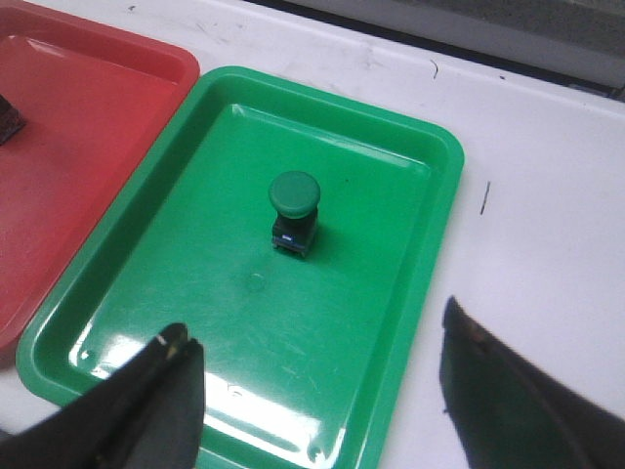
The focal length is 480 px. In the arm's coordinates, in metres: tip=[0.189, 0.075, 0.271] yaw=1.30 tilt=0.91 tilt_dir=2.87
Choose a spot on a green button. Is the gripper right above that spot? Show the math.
Green button: at (294, 191)
Spot straight below the gripper: (322, 460)
Error right in the image ≈ -0.016 m
Error up in the image ≈ 0.167 m
Image right, in the arm's axes = (cos(yaw), sin(yaw)) = (cos(1.30), sin(1.30)) = (0.267, 0.964)
Image up, in the arm's axes = (-sin(yaw), cos(yaw)) = (-0.964, 0.267)
Move = error right × image right + error up × image up = -0.016 × (0.267, 0.964) + 0.167 × (-0.964, 0.267) = (-0.165, 0.029) m
Goal = tip + move = (0.189, 0.075) + (-0.165, 0.029) = (0.024, 0.104) m
Distance to move = √((-0.165)² + 0.029²) = 0.168 m
Lined up (within 0.02 m)? 0.168 ≥ 0.02, so no
